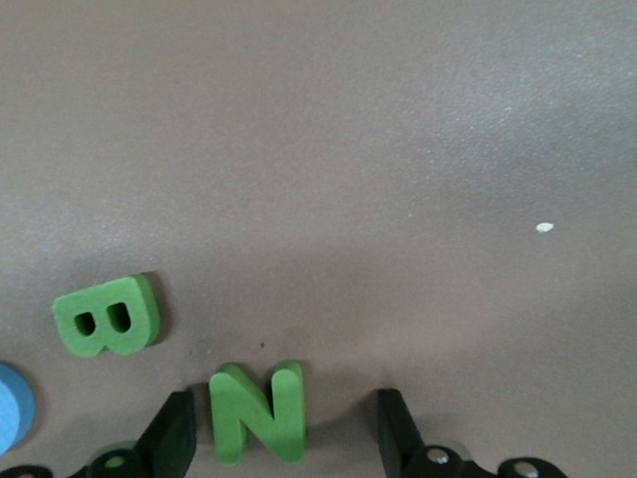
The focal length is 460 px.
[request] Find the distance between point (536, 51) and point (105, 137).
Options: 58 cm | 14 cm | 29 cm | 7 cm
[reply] 14 cm
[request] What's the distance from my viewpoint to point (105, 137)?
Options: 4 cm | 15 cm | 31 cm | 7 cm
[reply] 15 cm
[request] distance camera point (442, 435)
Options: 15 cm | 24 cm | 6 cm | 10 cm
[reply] 15 cm
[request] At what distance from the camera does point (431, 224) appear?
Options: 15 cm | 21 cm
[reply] 15 cm
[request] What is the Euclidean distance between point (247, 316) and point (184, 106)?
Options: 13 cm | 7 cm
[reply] 7 cm
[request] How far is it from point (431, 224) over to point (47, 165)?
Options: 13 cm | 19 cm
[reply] 13 cm
